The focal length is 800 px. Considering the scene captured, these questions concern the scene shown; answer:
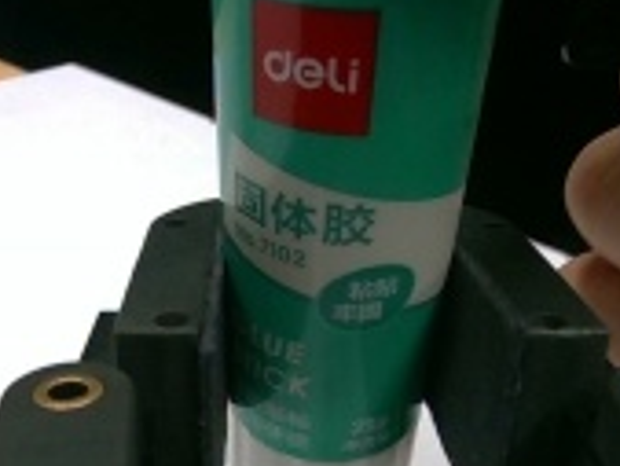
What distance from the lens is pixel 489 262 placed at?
9.7cm

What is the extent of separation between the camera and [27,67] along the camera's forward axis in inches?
54.06

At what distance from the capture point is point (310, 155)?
0.269 feet

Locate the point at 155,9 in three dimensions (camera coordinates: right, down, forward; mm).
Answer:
(-221, -317, 1154)

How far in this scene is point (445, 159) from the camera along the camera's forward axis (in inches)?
3.38

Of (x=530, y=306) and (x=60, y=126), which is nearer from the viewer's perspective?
(x=530, y=306)

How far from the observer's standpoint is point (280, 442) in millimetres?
102

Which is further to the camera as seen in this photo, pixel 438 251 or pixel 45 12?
pixel 45 12

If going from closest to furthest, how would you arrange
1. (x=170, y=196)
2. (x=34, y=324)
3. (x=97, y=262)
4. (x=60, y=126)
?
1. (x=34, y=324)
2. (x=97, y=262)
3. (x=170, y=196)
4. (x=60, y=126)

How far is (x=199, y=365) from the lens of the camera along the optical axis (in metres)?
0.079

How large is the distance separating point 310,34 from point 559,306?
0.039 meters

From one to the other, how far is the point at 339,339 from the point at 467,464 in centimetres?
2.1

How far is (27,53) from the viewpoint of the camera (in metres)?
1.362

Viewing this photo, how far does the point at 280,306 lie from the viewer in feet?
0.305

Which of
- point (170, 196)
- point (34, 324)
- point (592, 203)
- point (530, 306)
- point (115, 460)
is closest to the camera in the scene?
point (115, 460)

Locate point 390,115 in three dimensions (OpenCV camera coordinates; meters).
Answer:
(0.008, -0.011, 0.080)

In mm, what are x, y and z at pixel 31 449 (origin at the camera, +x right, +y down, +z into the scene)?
(-23, 18, 64)

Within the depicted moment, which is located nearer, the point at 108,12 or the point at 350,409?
the point at 350,409

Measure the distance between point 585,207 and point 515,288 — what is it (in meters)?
0.058

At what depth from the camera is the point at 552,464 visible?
3.28 inches

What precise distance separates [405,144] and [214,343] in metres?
0.029

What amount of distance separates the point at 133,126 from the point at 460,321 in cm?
44.5
